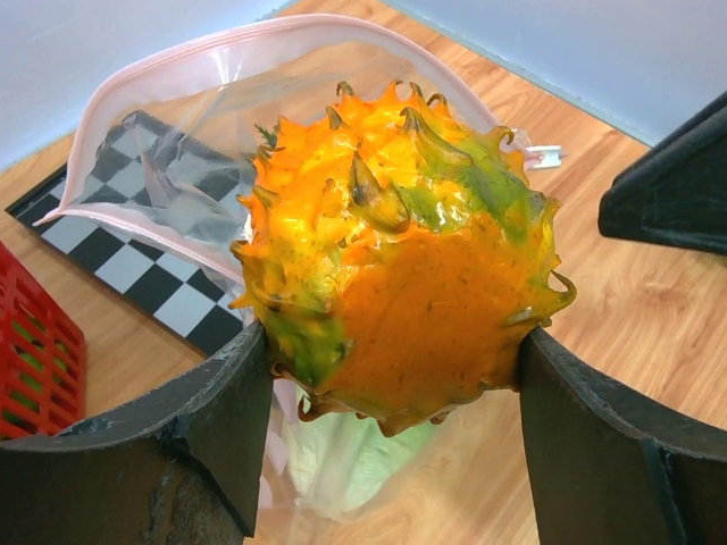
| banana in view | No |
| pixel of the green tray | Not visible |
